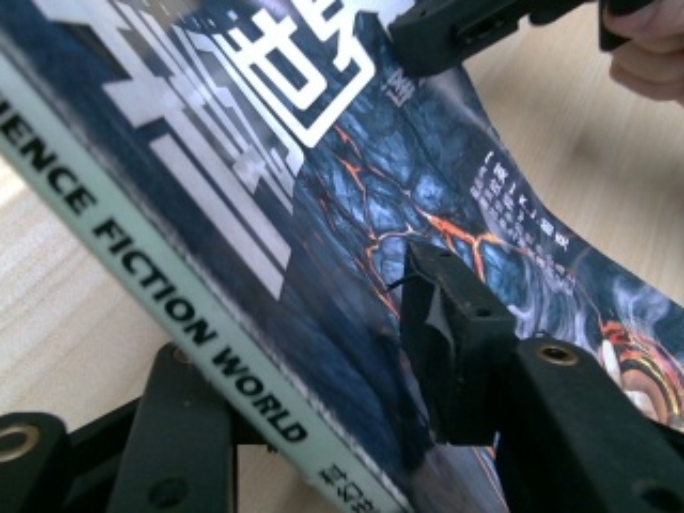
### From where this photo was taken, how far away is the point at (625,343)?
It's about 20.4 centimetres away.

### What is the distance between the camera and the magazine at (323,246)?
Maybe 9.8 centimetres.

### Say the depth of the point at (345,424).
About 6.6 centimetres.

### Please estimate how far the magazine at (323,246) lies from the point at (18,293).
Just about 10.3 centimetres.

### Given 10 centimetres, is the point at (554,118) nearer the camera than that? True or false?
False.

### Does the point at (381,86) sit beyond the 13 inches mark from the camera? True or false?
False.

